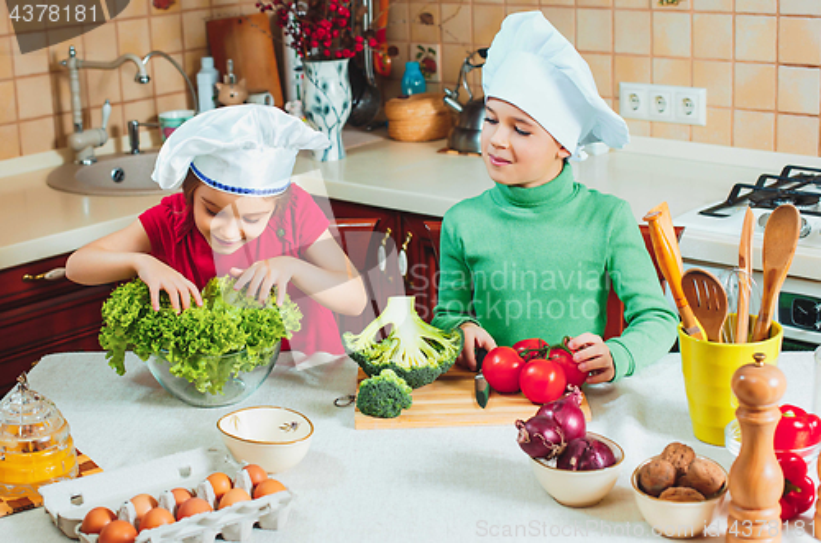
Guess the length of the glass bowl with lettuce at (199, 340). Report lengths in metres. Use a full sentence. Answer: Taking its longest dimension, the glass bowl with lettuce at (199, 340) measures about 0.26 metres.
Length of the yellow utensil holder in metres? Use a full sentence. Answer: The longest visible dimension of the yellow utensil holder is 0.18 metres.
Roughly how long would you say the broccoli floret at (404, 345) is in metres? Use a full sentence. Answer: The object referred to as the broccoli floret at (404, 345) is roughly 0.18 metres long.
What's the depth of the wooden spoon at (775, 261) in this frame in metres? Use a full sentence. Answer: From the lens, the wooden spoon at (775, 261) is about 1.76 metres away.
